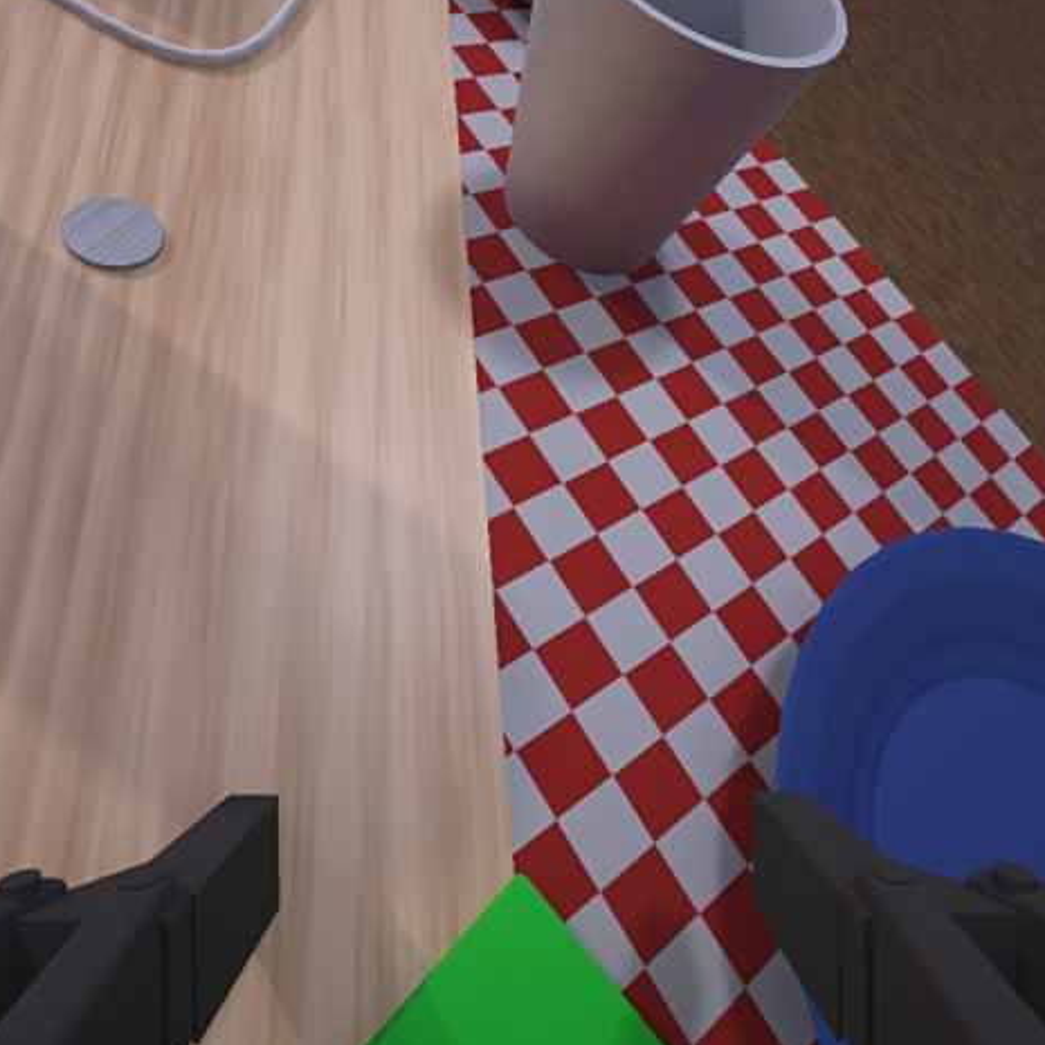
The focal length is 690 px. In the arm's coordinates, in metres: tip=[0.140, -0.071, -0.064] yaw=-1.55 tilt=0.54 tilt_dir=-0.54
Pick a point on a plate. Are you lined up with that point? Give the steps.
Plate: pixel (1019, 729)
Spot straight below the gripper: (485, 849)
Offset right in the image ≈ 0.147 m
Offset up in the image ≈ 0.027 m
Image right, in the arm's axes = (cos(yaw), sin(yaw)) = (cos(-1.55), sin(-1.55)) = (0.021, -1.000)
Image up, in the arm's axes = (-sin(yaw), cos(yaw)) = (1.000, 0.021)
Move = offset right × image right + offset up × image up = 0.147 × (0.021, -1.000) + 0.027 × (1.000, 0.021) = (0.030, -0.146) m
Target = tip + move = (0.140, -0.071) + (0.030, -0.146) = (0.170, -0.217) m
Distance to move = √(0.030² + (-0.146)²) = 0.149 m
Lined up (within 0.02 m)? 0.149 ≥ 0.02, so no
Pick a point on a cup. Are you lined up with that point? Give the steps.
Cup: pixel (652, 102)
Spot straight below the gripper: (485, 849)
Offset right in the image ≈ 0.022 m
Offset up in the image ≈ 0.153 m
Image right, in the arm's axes = (cos(yaw), sin(yaw)) = (cos(-1.55), sin(-1.55)) = (0.021, -1.000)
Image up, in the arm's axes = (-sin(yaw), cos(yaw)) = (1.000, 0.021)
Move = offset right × image right + offset up × image up = 0.022 × (0.021, -1.000) + 0.153 × (1.000, 0.021) = (0.153, -0.019) m
Target = tip + move = (0.140, -0.071) + (0.153, -0.019) = (0.293, -0.090) m
Distance to move = √(0.153² + (-0.019)²) = 0.154 m
Lined up (within 0.02 m)? 0.154 ≥ 0.02, so no
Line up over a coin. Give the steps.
Coin: pixel (113, 234)
Spot straight below the gripper: (485, 849)
Offset right in the image ≈ -0.095 m
Offset up in the image ≈ 0.135 m
Image right, in the arm's axes = (cos(yaw), sin(yaw)) = (cos(-1.55), sin(-1.55)) = (0.021, -1.000)
Image up, in the arm's axes = (-sin(yaw), cos(yaw)) = (1.000, 0.021)
Move = offset right × image right + offset up × image up = -0.095 × (0.021, -1.000) + 0.135 × (1.000, 0.021) = (0.133, 0.098) m
Target = tip + move = (0.140, -0.071) + (0.133, 0.098) = (0.273, 0.027) m
Distance to move = √(0.133² + 0.098²) = 0.165 m
Lined up before moving (within 0.02 m)? 0.165 ≥ 0.02, so no
